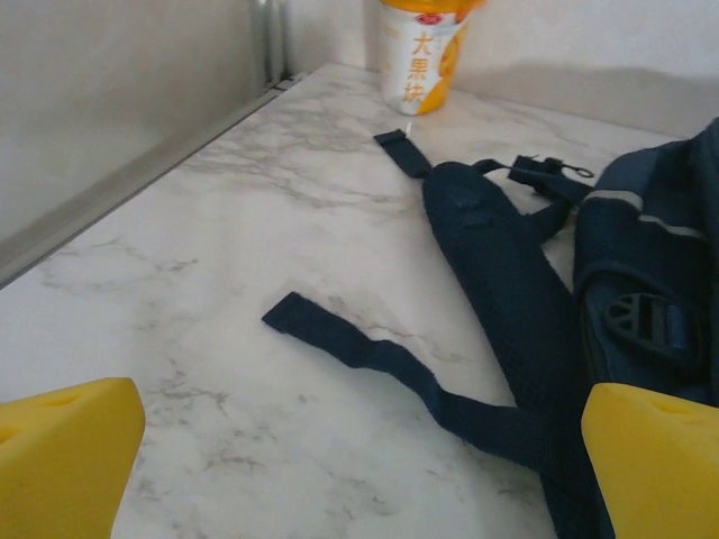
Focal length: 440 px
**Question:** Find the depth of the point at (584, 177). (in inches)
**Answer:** 13.5

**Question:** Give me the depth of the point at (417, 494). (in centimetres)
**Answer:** 16.8

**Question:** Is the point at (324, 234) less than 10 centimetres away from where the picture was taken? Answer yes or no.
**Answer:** No.

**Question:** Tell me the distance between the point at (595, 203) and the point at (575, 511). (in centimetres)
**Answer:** 16.2

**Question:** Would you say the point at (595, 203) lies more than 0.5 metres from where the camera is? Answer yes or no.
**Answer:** No.

